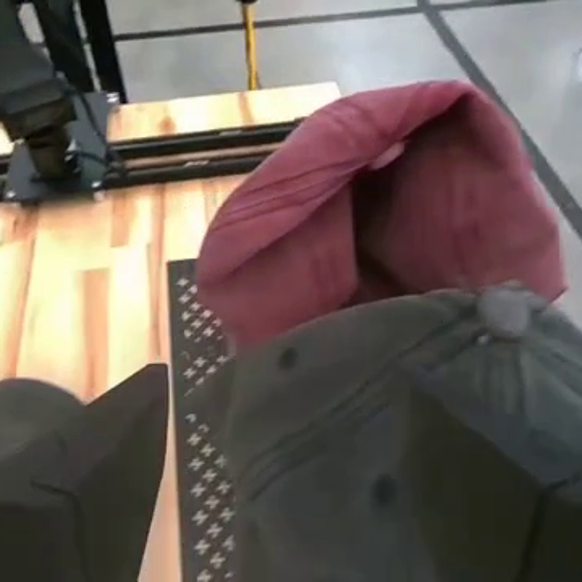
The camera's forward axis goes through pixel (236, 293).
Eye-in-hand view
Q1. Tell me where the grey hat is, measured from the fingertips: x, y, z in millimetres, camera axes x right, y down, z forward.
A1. (19, 30, 88)

